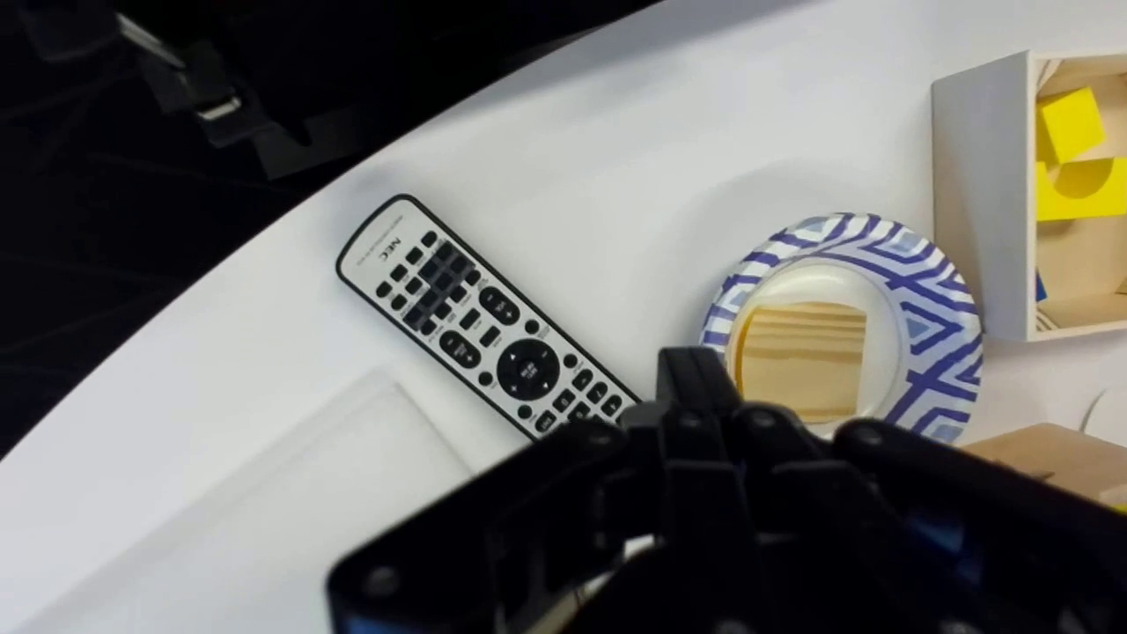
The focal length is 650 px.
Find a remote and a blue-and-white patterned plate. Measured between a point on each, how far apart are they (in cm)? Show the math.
Remote: pixel (408, 265), depth ≈ 29.5 cm
Blue-and-white patterned plate: pixel (863, 243), depth ≈ 31.8 cm
Gap across the image ≈ 21.8 cm
Depth gap = 31.8 - 29.5 = 2.3 cm
Distance = sqrt(gap across the image^2 + depth gap^2) = sqrt(21.8^2 + 2.3^2) = 21.9 cm
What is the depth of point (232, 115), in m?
0.232
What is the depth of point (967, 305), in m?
0.323
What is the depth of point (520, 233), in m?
0.322
